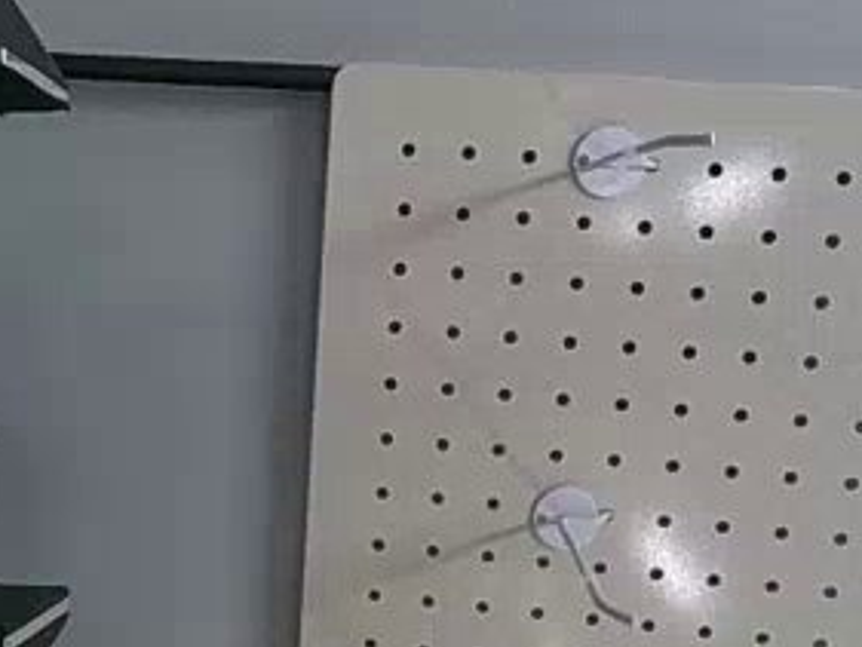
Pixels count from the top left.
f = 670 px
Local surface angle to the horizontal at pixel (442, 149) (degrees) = 0
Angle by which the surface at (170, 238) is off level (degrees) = 0
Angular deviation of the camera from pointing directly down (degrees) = 6
